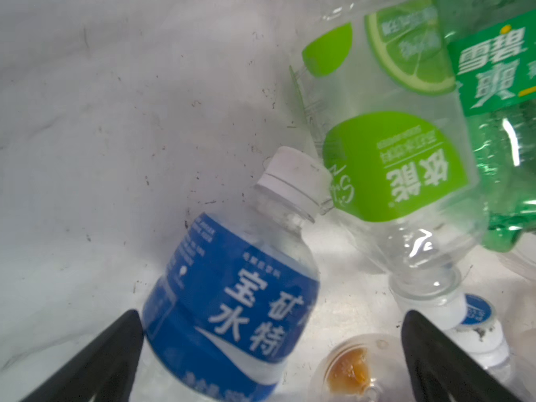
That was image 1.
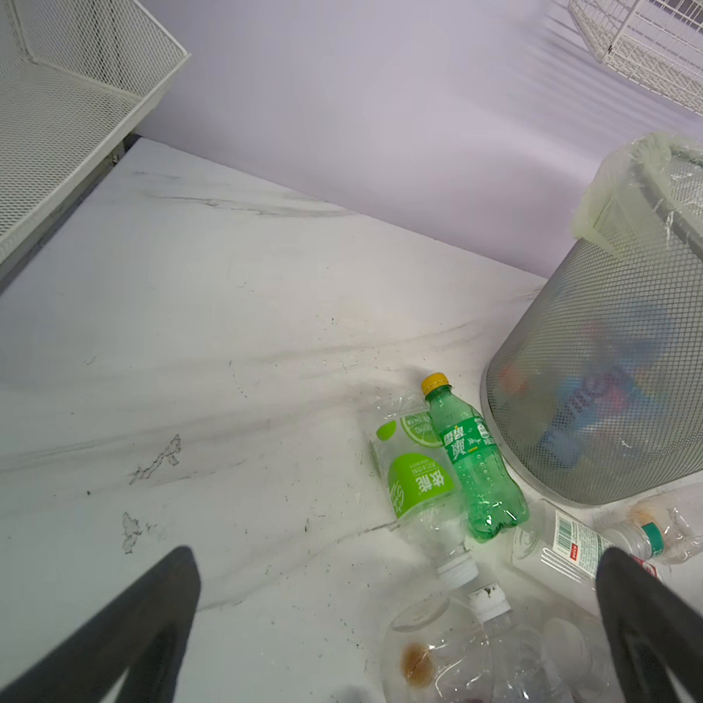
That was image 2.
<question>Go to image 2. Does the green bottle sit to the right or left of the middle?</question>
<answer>Right</answer>
